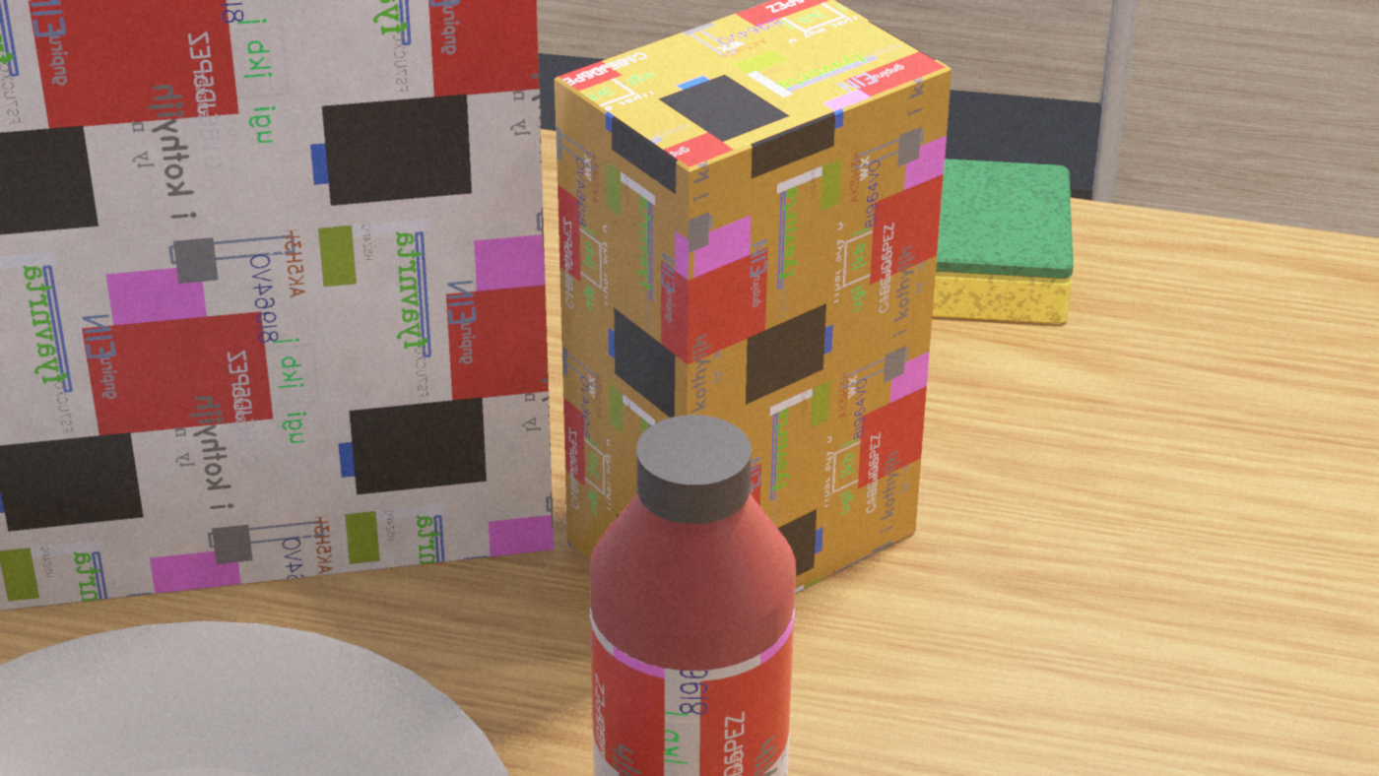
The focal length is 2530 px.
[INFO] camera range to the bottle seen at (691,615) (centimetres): 66.2
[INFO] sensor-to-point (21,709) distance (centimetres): 74.3
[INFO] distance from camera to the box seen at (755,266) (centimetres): 72.4
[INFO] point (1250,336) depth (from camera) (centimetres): 93.3
